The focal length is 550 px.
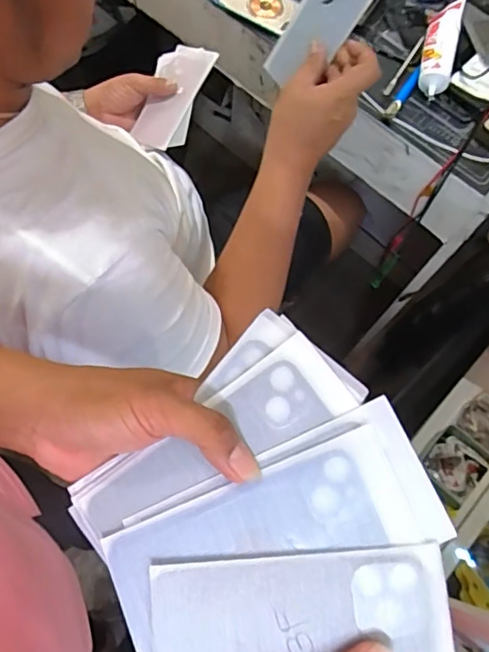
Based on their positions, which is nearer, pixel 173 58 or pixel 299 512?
pixel 299 512

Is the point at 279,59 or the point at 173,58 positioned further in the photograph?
the point at 173,58

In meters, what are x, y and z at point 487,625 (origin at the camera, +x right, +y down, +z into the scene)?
(0.181, 0.222, 0.423)

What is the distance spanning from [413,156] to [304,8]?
0.751 ft

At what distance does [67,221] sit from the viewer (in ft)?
1.44

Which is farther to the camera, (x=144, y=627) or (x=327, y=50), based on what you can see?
(x=327, y=50)

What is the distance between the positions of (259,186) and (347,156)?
8.94 inches

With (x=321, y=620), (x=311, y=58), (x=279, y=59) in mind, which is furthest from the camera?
(x=279, y=59)

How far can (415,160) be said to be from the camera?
2.347 feet

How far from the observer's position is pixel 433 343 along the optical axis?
39.68 inches

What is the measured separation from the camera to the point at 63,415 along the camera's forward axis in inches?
11.50

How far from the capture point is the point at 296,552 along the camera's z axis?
297 millimetres

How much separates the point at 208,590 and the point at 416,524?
11.5 centimetres

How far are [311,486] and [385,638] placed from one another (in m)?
0.08

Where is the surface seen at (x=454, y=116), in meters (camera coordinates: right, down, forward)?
(0.277, -0.278, 0.721)

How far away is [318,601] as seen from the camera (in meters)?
0.29

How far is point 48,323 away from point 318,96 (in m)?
0.37

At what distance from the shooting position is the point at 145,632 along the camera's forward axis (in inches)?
11.50

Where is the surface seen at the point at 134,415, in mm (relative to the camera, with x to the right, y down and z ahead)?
(-58, 46, 288)

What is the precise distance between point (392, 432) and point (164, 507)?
13.3 cm

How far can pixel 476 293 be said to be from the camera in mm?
960

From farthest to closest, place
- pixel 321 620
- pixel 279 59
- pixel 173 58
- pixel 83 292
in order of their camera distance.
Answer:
pixel 173 58
pixel 279 59
pixel 83 292
pixel 321 620

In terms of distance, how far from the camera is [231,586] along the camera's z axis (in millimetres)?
293
